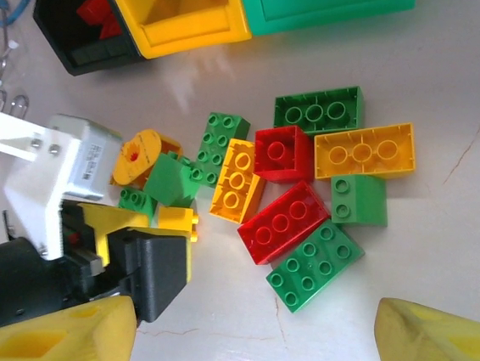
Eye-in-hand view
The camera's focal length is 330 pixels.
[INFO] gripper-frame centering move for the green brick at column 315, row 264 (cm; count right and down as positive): 4, 7
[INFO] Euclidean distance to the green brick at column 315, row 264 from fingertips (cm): 14
